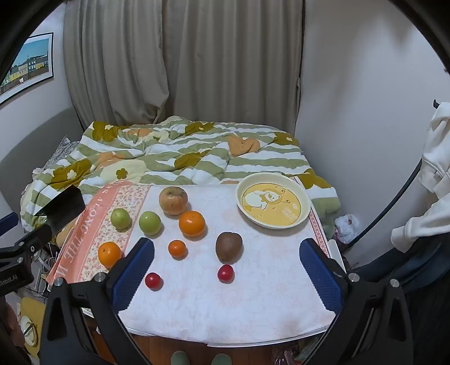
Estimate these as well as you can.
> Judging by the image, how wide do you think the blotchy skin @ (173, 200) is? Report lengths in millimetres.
72
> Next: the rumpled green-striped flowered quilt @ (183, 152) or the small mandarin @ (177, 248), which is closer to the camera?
small mandarin
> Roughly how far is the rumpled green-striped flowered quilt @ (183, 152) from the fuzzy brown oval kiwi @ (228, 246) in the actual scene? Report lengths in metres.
0.809
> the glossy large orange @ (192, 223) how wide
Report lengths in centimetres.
5.9
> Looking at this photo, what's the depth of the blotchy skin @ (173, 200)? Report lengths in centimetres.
38.4
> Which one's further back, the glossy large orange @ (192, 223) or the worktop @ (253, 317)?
glossy large orange
